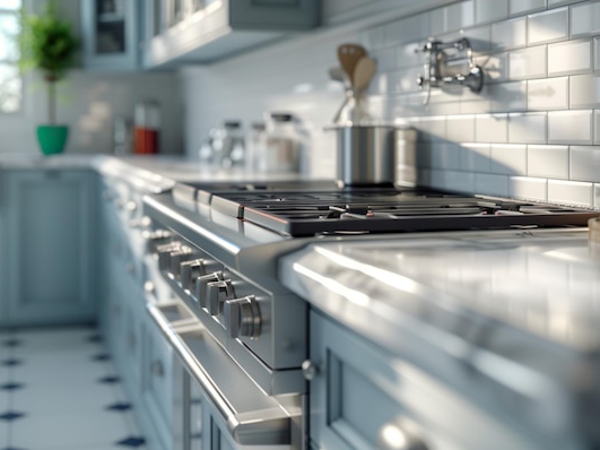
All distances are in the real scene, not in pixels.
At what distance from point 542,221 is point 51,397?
2689mm

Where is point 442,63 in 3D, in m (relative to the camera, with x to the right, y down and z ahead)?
(0.35, -0.39, 2.17)

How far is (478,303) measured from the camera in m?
0.76

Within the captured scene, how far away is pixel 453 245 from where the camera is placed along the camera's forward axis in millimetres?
1168

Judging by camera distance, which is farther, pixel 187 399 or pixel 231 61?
pixel 231 61

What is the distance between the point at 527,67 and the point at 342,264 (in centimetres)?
98

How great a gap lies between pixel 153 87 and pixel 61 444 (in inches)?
124

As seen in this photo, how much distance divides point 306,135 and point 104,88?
277cm

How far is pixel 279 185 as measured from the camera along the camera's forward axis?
241 cm

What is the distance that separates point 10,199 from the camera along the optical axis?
4.70 metres

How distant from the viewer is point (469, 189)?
6.94 feet

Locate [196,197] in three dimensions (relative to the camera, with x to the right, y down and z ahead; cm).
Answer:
(-25, -7, 211)

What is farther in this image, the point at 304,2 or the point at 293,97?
the point at 293,97

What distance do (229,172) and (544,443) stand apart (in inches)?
104

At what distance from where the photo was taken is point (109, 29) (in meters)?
5.34

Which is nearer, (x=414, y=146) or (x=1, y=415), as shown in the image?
(x=414, y=146)

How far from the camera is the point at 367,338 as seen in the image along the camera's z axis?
0.92 metres

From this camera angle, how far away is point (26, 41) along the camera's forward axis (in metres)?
5.35

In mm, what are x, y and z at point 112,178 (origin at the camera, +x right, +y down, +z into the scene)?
(-831, -208, 3966)

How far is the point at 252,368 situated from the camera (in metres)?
1.27

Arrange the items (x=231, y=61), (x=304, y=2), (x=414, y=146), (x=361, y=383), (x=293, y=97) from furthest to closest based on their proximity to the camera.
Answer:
1. (x=231, y=61)
2. (x=293, y=97)
3. (x=304, y=2)
4. (x=414, y=146)
5. (x=361, y=383)

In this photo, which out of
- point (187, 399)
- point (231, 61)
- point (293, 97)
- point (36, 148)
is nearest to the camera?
point (187, 399)

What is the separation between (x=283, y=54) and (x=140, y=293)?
3.65 feet
